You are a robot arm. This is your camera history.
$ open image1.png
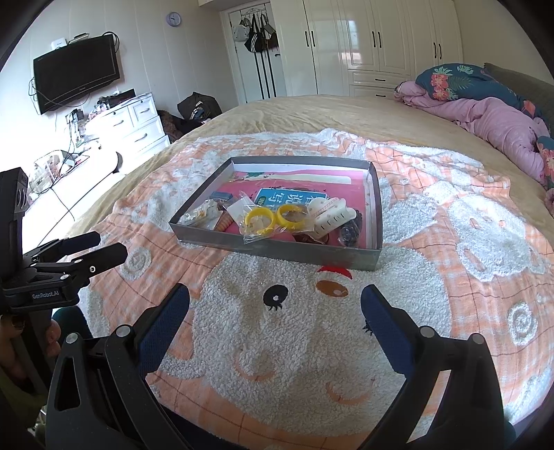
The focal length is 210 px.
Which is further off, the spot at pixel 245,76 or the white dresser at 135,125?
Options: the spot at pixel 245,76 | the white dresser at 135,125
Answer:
the spot at pixel 245,76
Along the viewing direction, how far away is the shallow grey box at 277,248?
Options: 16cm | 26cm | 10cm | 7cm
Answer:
26cm
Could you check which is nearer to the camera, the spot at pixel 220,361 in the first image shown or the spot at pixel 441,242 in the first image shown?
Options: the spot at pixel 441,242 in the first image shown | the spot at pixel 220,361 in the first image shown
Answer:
the spot at pixel 220,361 in the first image shown
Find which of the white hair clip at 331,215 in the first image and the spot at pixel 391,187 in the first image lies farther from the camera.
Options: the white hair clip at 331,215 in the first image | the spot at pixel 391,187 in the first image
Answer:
the spot at pixel 391,187 in the first image
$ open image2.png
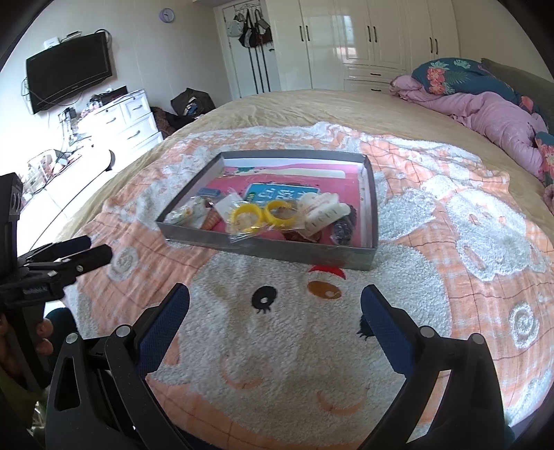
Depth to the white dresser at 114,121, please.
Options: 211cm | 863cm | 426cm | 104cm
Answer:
104cm
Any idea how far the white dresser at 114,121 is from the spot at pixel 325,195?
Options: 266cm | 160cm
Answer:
160cm
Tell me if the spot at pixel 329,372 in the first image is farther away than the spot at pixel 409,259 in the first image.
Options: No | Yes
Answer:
No
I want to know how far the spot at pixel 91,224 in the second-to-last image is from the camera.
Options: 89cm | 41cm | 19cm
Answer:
41cm
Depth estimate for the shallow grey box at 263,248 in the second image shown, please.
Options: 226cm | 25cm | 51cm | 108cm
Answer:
25cm
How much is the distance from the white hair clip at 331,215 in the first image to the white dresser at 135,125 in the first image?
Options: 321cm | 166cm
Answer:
166cm
